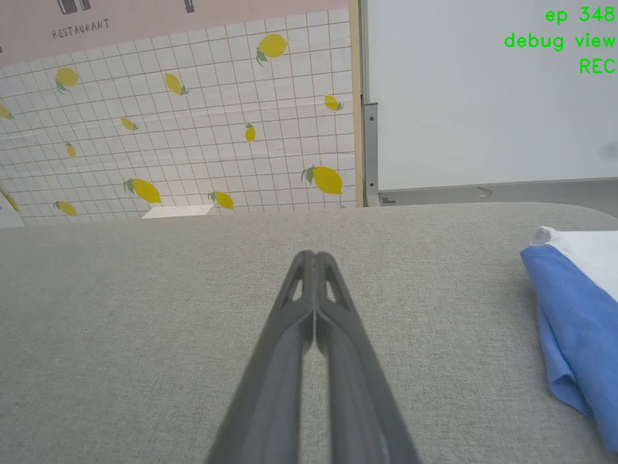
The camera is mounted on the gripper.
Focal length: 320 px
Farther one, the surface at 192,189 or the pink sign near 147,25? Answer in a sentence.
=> Between the surface at 192,189 and the pink sign near 147,25, the greater distance from the camera belongs to the surface at 192,189.
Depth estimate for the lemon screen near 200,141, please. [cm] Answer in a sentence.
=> The camera sees the lemon screen near 200,141 at a depth of 92.0 centimetres.
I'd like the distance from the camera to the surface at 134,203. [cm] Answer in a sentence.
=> The scene depth at the surface at 134,203 is 106.8 centimetres.
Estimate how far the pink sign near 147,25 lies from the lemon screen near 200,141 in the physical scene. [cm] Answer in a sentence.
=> Measured point to point, the lemon screen near 200,141 and the pink sign near 147,25 are 30.7 centimetres apart.
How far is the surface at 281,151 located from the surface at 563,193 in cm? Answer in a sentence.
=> The real-world distance between the surface at 281,151 and the surface at 563,193 is approximately 95.5 centimetres.
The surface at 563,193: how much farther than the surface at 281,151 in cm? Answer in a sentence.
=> The depth of the surface at 563,193 minus the depth of the surface at 281,151 comes out to 16.1 centimetres.
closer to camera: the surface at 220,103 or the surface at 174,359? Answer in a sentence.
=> The nearer to the camera, of the surface at 220,103 and the surface at 174,359, is the surface at 174,359.
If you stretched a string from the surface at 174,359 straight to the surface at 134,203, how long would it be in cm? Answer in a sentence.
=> The distance separating the surface at 174,359 and the surface at 134,203 is roughly 98.6 centimetres.
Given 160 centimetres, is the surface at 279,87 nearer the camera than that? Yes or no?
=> Yes.
